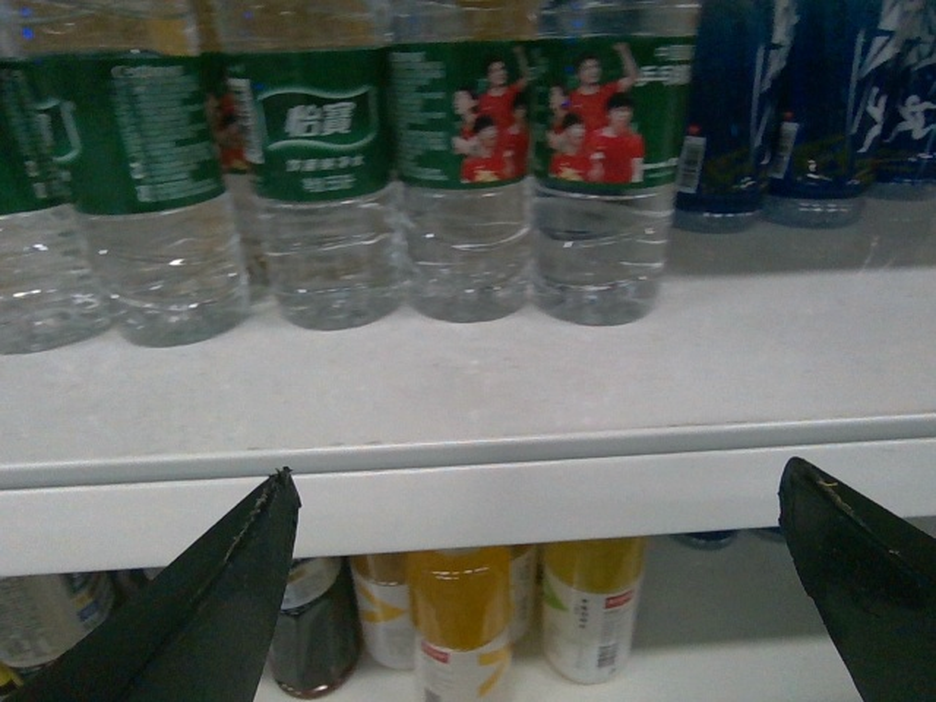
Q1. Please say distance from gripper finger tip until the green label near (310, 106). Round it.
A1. 0.18 meters

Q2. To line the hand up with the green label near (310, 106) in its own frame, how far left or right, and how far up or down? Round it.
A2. 0.07 meters to the left, then 0.04 meters up

